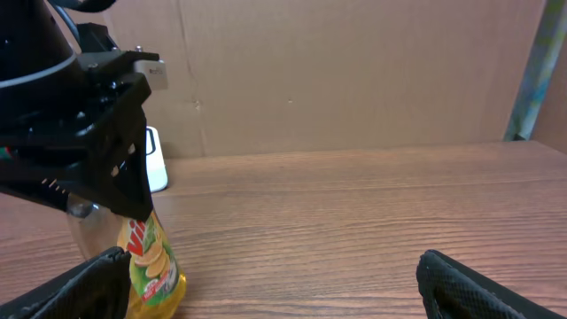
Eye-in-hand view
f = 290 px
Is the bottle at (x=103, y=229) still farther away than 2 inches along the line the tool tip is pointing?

yes

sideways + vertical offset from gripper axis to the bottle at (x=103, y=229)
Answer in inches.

It's 4.8 inches to the left and 2.2 inches down.

